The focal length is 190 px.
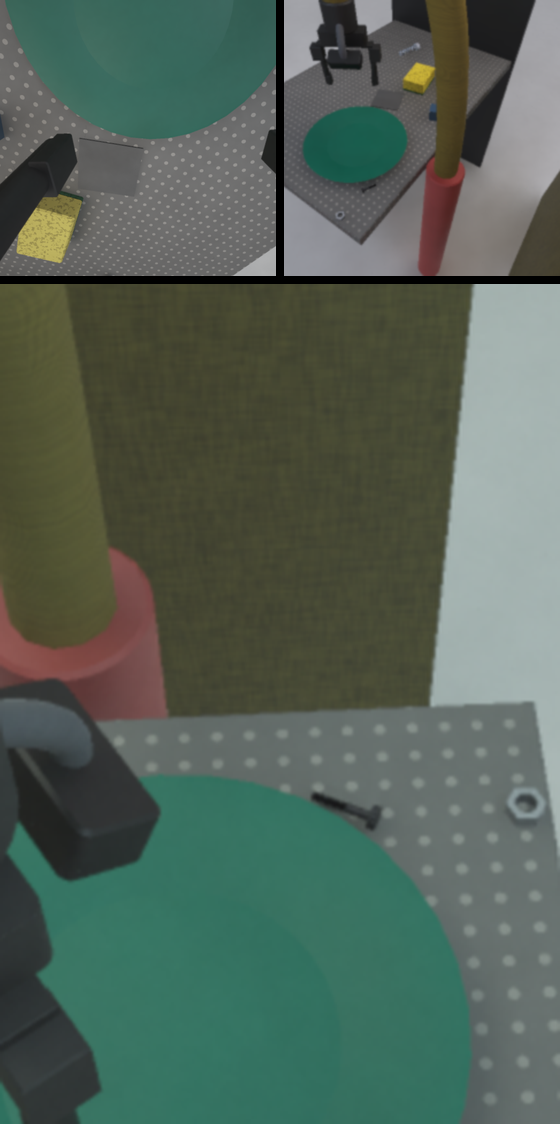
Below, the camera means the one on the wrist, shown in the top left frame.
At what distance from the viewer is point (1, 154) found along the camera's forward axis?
0.27 metres

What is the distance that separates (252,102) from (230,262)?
29.8cm

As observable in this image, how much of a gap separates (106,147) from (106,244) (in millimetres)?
193

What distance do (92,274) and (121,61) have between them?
0.39 metres

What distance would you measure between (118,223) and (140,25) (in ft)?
0.91

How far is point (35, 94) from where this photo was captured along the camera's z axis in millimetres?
227

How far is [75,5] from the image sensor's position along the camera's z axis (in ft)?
0.60

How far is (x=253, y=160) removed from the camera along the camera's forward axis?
0.815 ft

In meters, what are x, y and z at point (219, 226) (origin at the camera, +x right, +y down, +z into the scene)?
(0.131, 0.142, 0.306)

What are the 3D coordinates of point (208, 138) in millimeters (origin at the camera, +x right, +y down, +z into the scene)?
(88, 1, 239)

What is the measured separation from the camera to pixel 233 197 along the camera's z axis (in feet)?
0.91

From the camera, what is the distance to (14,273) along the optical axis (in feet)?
1.27

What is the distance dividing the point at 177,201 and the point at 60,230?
166mm

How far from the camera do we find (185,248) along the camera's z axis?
0.33m

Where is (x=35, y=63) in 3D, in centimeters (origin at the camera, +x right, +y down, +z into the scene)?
(-9.9, -7.2, 19.4)

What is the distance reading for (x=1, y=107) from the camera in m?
0.24

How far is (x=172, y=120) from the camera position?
0.707 feet
